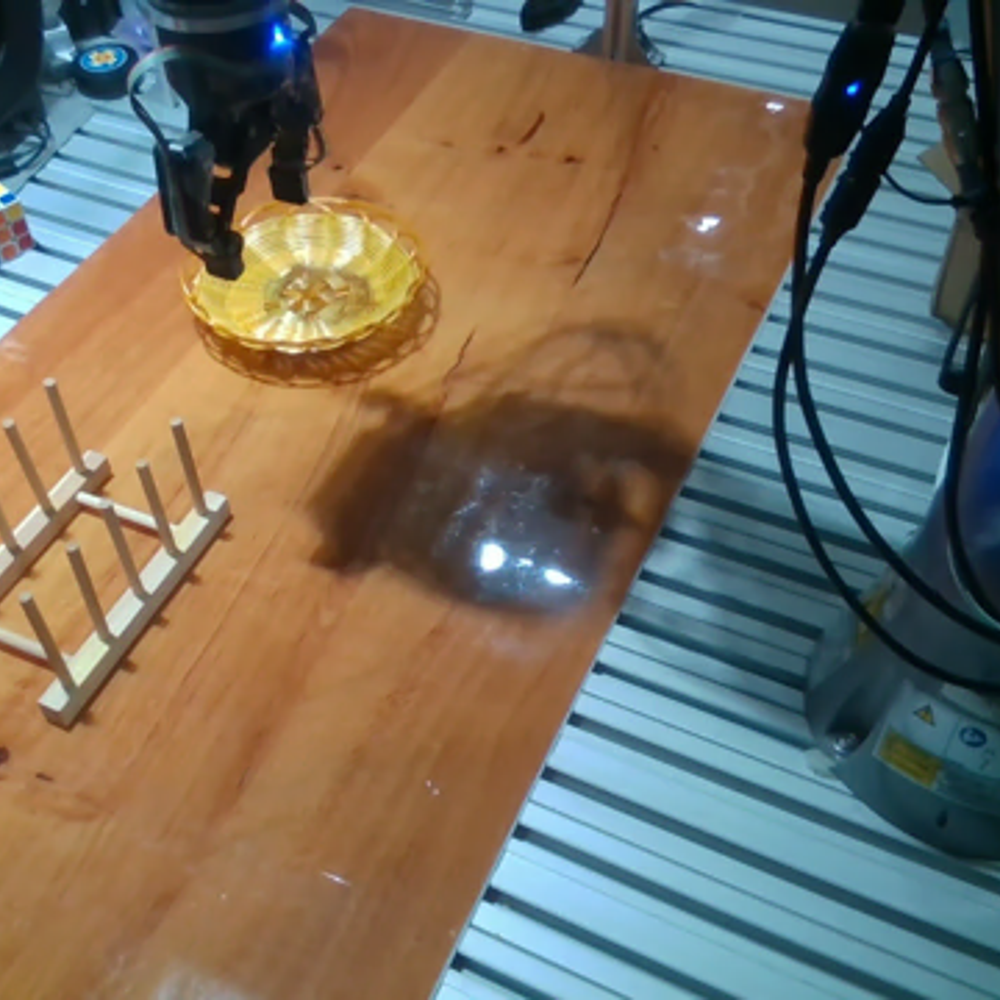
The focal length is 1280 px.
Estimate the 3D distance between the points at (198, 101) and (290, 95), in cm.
11.7
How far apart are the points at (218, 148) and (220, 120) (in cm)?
1.6
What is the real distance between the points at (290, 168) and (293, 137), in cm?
4.2
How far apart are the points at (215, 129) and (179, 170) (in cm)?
3.3
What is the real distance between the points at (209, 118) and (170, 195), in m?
0.049
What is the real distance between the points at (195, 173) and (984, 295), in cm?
42.3
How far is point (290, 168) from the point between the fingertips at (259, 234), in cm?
4.9
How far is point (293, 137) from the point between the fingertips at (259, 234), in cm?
6.9
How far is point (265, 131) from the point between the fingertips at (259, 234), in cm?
7.6
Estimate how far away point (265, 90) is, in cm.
72.3
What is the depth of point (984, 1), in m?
0.493
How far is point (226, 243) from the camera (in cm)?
78.1
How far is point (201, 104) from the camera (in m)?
0.724
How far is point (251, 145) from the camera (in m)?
0.754
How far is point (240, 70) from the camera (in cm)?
70.7
